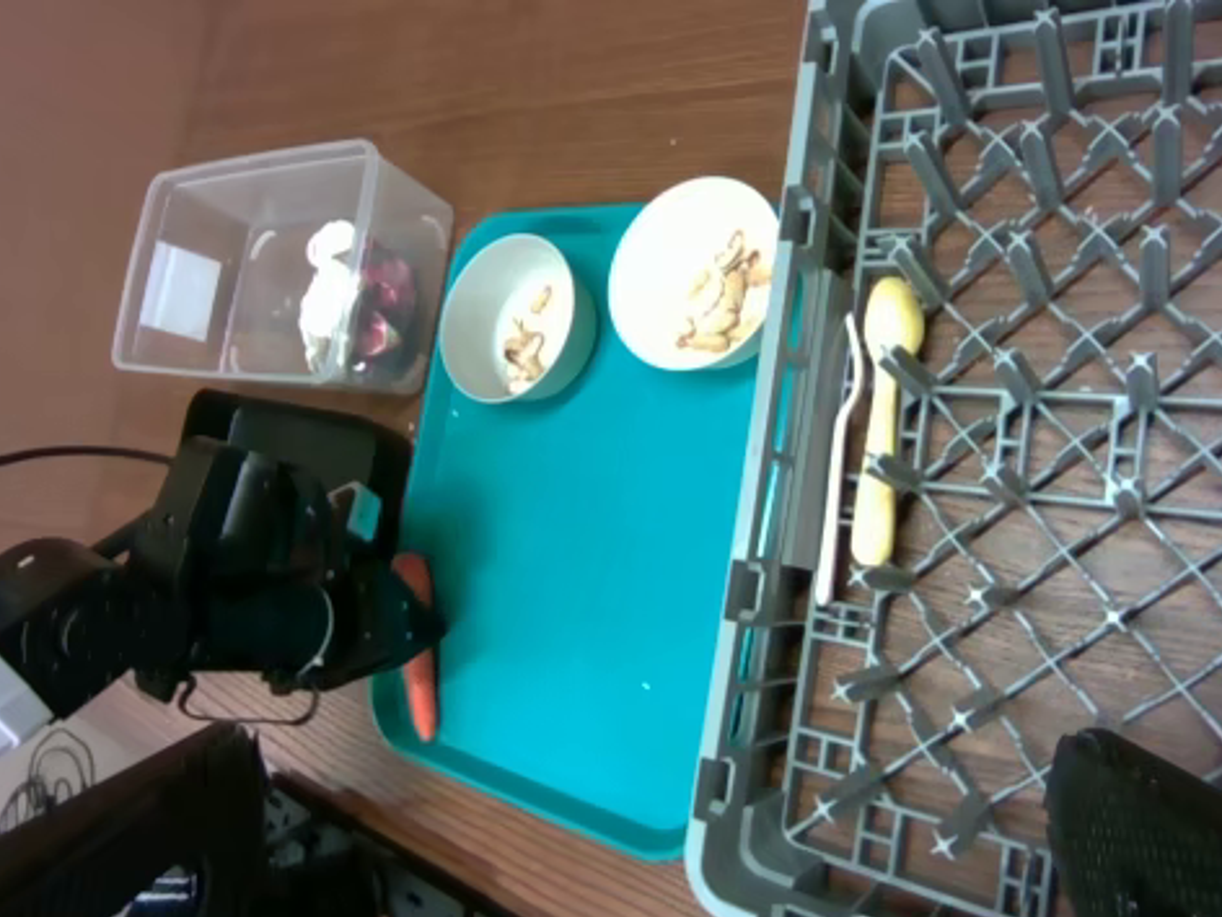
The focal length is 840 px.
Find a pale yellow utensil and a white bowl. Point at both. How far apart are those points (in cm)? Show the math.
Pale yellow utensil: at (897, 322), depth ≈ 44.5 cm
White bowl: at (682, 229), depth ≈ 53.7 cm
Difference across the image ≈ 13.4 cm
Depth difference = 53.7 − 44.5 = 9.2 cm
Total distance = √(difference across the image² + depth difference²) = √(13.4² + 9.2²) = 16.3 cm
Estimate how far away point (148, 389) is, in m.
0.889
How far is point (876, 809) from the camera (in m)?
0.431
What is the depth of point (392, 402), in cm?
69.1
